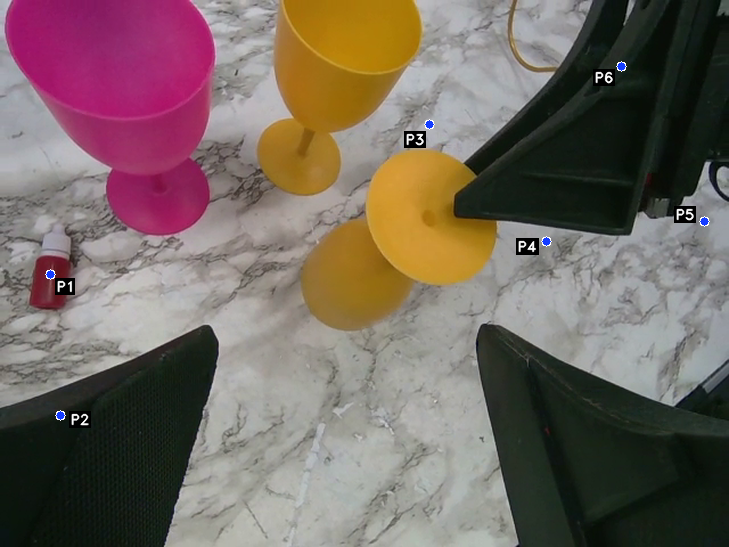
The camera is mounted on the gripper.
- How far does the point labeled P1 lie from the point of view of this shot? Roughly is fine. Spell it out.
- Two hundred ninety-nine millimetres
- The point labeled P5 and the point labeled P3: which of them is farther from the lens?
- The point labeled P5
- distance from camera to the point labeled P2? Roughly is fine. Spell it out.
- Seventy-five millimetres
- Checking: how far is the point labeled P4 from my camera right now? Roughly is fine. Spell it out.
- Four hundred sixty-six millimetres
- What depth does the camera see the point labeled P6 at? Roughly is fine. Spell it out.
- One hundred sixty-nine millimetres
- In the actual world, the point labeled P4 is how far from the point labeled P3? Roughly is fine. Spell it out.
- One hundred seventy millimetres
